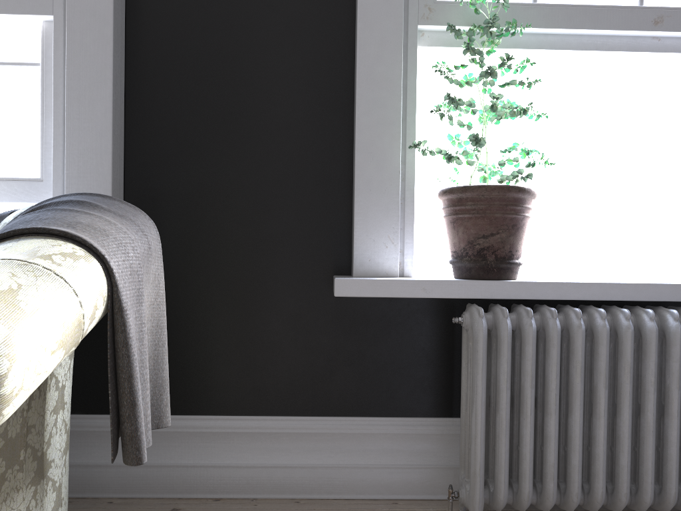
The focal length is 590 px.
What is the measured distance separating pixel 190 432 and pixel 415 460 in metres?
0.93

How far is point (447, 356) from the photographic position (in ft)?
8.04

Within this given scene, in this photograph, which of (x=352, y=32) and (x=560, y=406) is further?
(x=352, y=32)

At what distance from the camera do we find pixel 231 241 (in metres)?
2.42

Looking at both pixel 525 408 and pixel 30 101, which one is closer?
pixel 525 408

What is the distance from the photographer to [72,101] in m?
2.25

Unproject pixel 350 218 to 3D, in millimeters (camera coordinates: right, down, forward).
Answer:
(42, -200, 2427)

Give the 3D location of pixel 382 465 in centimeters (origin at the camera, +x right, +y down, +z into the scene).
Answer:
(17, 81, 242)

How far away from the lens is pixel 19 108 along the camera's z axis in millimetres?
2354

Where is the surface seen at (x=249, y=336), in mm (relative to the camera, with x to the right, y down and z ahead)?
(-373, 284, 2426)

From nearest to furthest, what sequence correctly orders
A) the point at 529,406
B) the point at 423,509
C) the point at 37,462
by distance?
the point at 37,462, the point at 529,406, the point at 423,509

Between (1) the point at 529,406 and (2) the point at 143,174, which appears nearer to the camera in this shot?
(1) the point at 529,406

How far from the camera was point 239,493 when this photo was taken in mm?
2395

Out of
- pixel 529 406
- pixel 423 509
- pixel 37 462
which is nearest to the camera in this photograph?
pixel 37 462

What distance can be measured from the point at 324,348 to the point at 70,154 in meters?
1.25

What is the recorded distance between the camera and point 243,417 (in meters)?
2.42

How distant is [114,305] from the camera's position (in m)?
1.09

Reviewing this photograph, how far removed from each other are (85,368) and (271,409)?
0.78 meters

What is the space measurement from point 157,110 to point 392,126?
0.96 metres

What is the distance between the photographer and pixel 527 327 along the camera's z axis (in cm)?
207

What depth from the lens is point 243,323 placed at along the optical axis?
2424mm

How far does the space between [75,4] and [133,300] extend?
1.62 m

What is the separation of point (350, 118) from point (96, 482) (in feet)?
5.89
